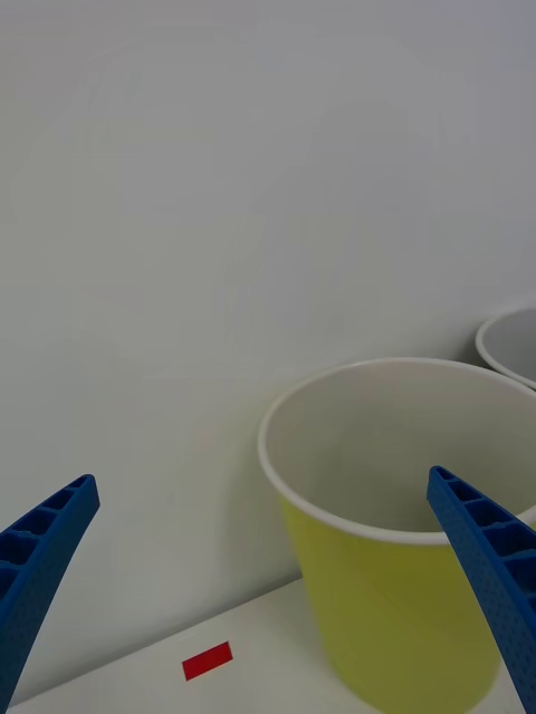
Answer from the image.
[request] What's the camera's distance to the light green bin at (391, 569)?
[reply] 246 mm
[request] Under 100 mm from the camera, the surface at (355, 131)? Answer yes or no.
[reply] no
[request] delta depth the surface at (302, 669) vs the surface at (335, 3)?
[reply] 92 mm
